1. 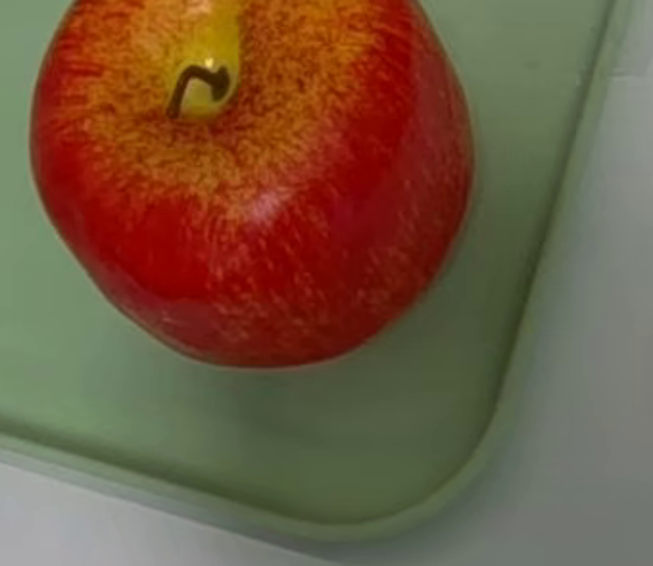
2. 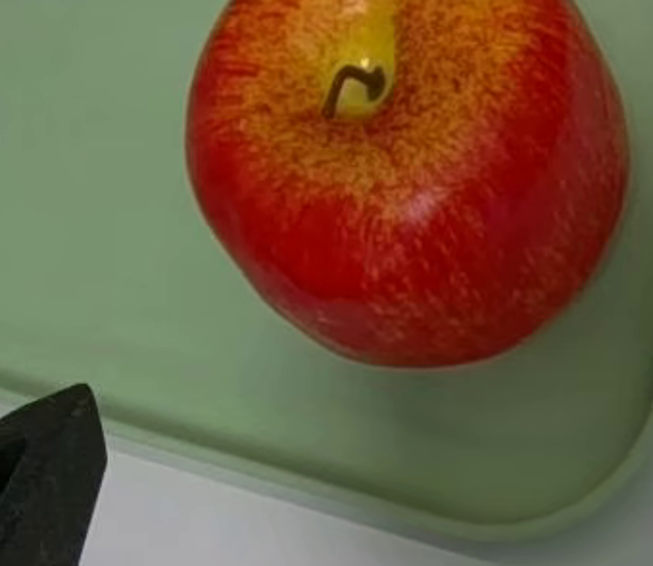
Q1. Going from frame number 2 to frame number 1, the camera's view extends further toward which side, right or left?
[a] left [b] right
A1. b

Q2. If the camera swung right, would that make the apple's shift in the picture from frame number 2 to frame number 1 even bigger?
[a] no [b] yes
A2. b

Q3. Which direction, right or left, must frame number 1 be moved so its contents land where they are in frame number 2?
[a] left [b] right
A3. b

